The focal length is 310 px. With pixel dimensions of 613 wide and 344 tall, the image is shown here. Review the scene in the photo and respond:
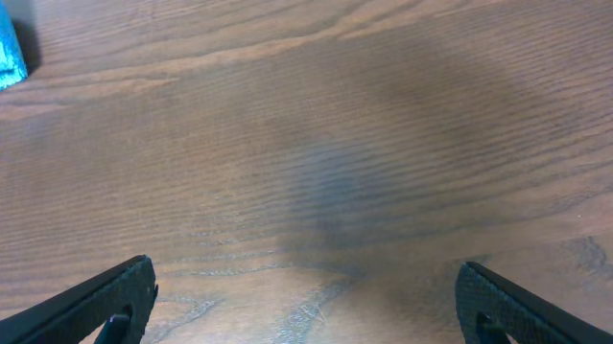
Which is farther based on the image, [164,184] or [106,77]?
[106,77]

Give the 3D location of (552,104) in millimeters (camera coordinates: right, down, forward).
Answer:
(161, -44, 204)

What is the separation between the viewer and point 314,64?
0.25 m

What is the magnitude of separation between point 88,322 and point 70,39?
1.137 feet

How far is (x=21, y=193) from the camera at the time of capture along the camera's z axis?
244 millimetres

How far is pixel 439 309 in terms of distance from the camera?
171 millimetres

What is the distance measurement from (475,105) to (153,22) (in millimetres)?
292

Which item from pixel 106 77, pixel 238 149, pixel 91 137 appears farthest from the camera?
pixel 106 77

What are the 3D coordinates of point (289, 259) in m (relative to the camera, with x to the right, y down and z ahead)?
(-0.011, 0.054, 0.193)

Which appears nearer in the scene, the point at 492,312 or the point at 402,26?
the point at 492,312

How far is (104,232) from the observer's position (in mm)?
220

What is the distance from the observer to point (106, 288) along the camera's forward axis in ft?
0.24

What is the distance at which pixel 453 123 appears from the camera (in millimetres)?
210

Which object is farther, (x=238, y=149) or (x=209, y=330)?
(x=238, y=149)

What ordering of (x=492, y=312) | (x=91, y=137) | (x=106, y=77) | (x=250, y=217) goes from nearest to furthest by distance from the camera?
(x=492, y=312)
(x=250, y=217)
(x=91, y=137)
(x=106, y=77)

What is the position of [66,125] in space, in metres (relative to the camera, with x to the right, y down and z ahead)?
(-0.207, -0.041, 0.263)

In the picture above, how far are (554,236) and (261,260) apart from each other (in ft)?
0.56

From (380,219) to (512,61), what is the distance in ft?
0.49

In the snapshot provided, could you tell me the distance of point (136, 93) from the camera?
0.26 meters

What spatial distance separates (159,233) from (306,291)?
0.358 ft

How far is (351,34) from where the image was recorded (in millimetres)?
251

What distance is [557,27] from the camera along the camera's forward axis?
0.22 meters

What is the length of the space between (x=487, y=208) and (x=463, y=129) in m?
0.05
